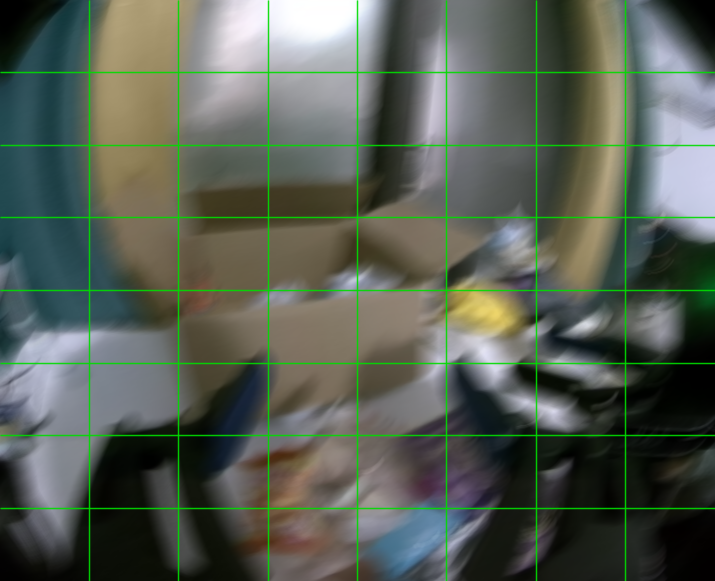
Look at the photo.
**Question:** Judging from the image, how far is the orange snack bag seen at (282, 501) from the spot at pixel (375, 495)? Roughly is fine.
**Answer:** ~8 cm

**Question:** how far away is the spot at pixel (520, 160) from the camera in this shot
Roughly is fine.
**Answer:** ~65 cm

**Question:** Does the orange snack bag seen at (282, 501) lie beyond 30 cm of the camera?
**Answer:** no

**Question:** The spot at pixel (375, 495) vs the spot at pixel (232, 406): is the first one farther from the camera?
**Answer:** yes

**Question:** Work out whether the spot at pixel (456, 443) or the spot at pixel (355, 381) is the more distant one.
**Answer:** the spot at pixel (355, 381)

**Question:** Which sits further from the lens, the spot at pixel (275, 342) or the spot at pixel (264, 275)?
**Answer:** the spot at pixel (264, 275)

